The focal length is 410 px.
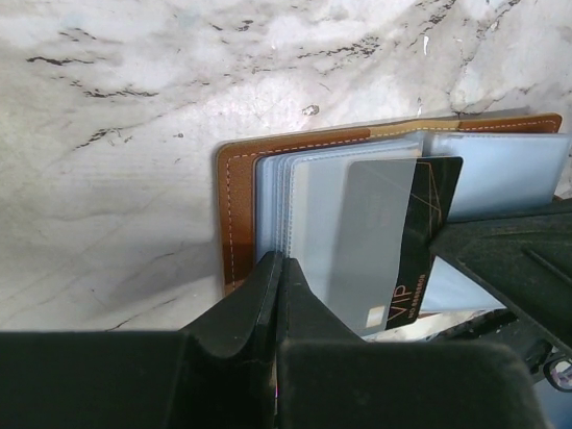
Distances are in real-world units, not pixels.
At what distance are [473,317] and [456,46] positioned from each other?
0.197 m

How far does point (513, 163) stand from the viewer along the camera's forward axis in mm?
168

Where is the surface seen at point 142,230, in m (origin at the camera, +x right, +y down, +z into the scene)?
(-0.045, 0.005, 0.129)

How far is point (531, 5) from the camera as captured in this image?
163 millimetres

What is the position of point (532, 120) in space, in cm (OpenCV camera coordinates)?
(11.5, -4.4, 18.5)

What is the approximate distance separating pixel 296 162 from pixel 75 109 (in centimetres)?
6.5

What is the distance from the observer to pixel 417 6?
13.8cm

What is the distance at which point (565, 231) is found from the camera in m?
0.154

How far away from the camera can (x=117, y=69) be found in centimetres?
10.4

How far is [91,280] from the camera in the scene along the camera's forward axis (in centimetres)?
12.9

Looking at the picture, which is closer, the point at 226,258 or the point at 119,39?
the point at 119,39

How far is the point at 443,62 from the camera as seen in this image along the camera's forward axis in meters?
0.155

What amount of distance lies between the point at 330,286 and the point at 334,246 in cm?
1.9

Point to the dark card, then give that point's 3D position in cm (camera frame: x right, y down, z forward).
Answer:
[402,228], at (4.8, 0.6, 16.6)

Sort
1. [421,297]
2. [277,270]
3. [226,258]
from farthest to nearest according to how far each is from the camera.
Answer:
[421,297] > [226,258] > [277,270]

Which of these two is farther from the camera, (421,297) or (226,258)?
(421,297)

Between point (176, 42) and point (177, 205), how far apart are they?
1.92 inches

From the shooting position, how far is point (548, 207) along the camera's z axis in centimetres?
16.5
